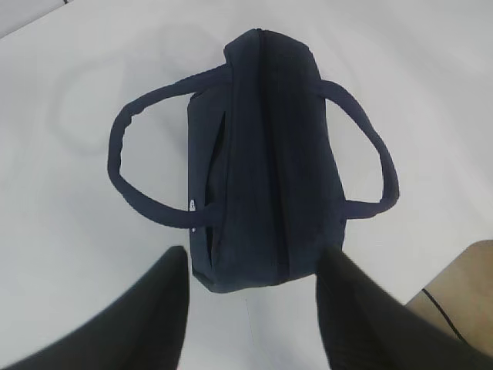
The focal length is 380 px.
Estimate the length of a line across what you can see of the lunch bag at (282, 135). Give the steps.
Actual span ≈ 20.8 cm
Endpoints: (175, 227), (341, 85)
Span in pixels = √((341 − 175)² + (227 − 85)²) = 218 px
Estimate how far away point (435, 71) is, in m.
0.580
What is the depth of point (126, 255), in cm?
46.3
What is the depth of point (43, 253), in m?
0.451
